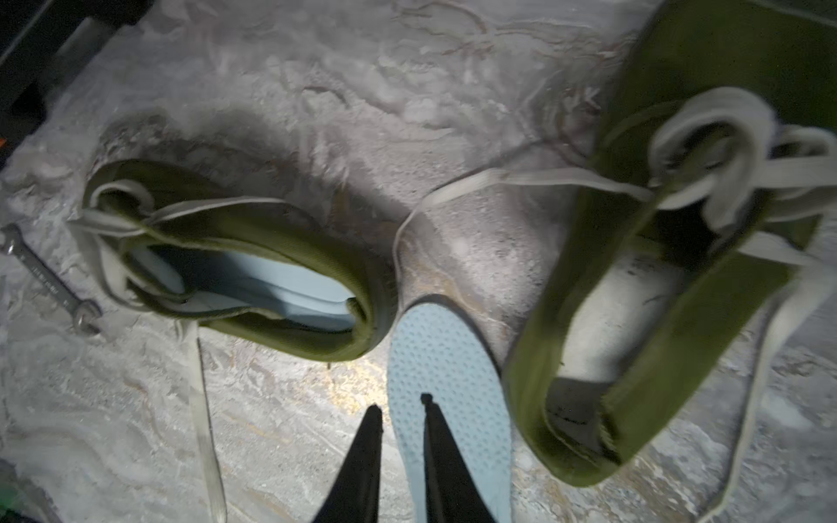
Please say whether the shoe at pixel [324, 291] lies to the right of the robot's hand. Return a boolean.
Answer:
false
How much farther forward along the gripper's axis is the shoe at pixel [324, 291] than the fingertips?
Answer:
10.8 centimeters
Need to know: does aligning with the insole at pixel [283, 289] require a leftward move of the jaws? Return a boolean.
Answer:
true
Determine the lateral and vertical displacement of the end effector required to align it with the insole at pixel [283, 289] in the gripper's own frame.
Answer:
left 8.8 centimeters, then down 2.5 centimeters
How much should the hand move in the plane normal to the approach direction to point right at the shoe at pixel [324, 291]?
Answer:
left 5.8 centimeters, then down 2.3 centimeters
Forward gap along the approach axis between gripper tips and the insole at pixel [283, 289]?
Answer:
11.3 centimeters
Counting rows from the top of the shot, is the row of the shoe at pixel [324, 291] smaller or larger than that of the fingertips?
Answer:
smaller
